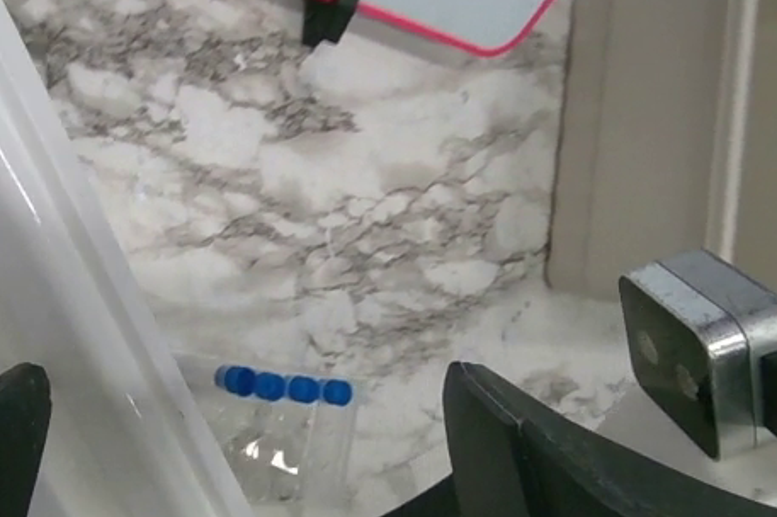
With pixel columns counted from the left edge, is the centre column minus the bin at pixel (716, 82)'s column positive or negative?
negative
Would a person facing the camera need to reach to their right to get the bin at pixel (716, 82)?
no
